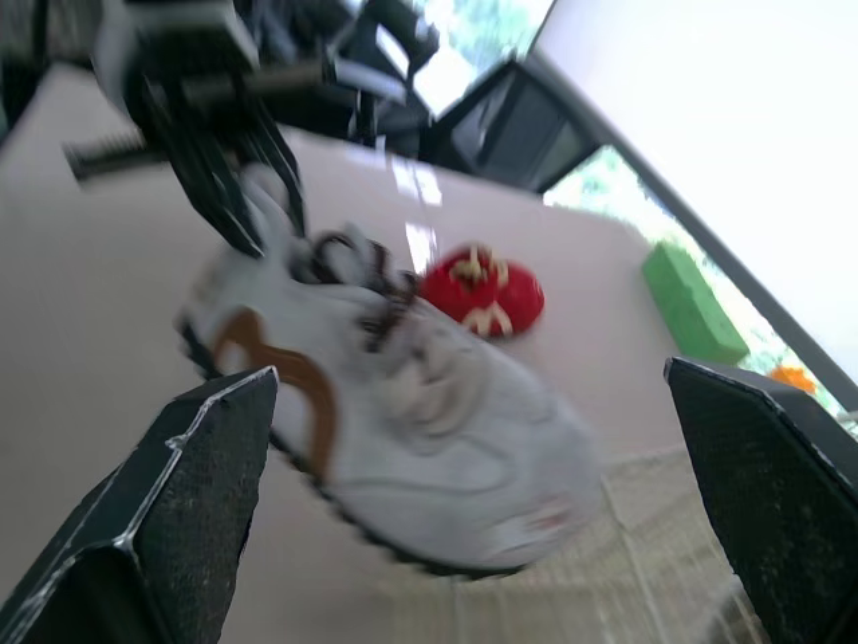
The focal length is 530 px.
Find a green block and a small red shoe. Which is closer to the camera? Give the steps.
Green block: pixel (704, 334), depth: about 57.3 cm
Small red shoe: pixel (492, 295), depth: about 43.3 cm
Depths: 43.3 < 57.3
Closer: small red shoe
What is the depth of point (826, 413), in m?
0.07
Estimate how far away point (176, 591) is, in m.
0.06
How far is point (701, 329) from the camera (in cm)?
57.9
